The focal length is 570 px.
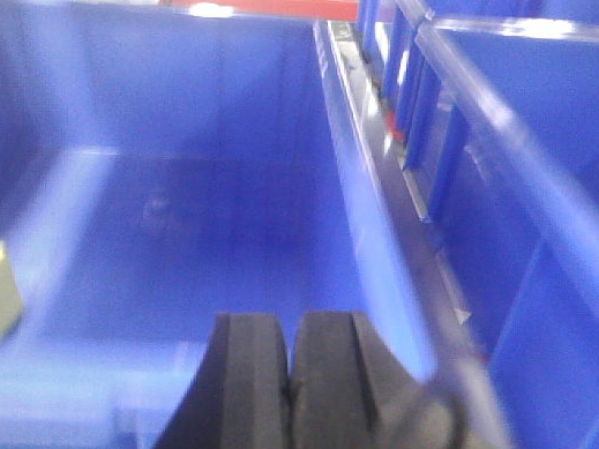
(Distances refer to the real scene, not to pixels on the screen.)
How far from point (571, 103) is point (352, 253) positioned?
443 mm

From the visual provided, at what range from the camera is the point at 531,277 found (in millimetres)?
359

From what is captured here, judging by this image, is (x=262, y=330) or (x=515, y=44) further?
(x=515, y=44)

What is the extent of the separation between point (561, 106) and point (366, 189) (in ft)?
1.36

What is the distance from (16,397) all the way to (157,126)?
0.46 metres

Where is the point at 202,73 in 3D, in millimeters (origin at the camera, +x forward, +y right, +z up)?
(590, -101, 159)

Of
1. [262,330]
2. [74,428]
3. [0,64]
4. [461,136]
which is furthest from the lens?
[0,64]

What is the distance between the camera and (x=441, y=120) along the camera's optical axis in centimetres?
54.9

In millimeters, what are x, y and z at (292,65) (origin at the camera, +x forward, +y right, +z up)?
(587, -7, 166)

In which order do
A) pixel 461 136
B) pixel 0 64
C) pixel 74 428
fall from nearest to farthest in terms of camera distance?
pixel 74 428 < pixel 461 136 < pixel 0 64

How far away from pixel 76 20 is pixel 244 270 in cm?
30.7

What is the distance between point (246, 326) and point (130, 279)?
1.271 feet

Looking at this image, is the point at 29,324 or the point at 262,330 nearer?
the point at 262,330

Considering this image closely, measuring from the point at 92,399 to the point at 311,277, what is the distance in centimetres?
27.6

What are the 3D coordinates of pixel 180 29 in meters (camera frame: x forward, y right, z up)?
(0.567, -0.120, 0.197)

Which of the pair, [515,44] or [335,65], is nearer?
[335,65]

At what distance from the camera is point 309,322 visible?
0.10m

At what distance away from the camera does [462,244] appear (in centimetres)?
49.3

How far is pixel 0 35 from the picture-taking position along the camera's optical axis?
554 mm

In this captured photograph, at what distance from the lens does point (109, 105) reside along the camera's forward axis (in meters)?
0.61

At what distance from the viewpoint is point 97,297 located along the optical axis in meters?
0.45

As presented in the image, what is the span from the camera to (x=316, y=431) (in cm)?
7.7

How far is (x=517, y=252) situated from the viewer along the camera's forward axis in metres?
0.38
